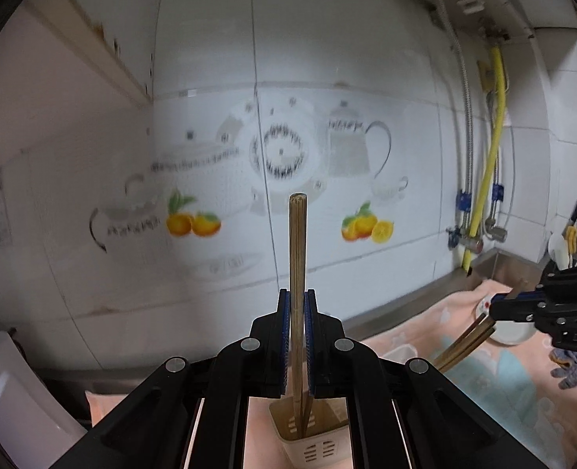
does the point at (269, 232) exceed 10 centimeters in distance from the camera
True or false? true
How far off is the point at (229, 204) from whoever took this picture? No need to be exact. Around 28 centimeters.
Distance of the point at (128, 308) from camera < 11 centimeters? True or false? false
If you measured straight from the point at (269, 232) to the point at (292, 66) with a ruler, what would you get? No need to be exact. It comes to 22 centimeters.
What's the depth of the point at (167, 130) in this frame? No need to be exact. 23 centimeters from the camera.
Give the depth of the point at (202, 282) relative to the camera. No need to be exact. It's roughly 29 centimeters from the lens.
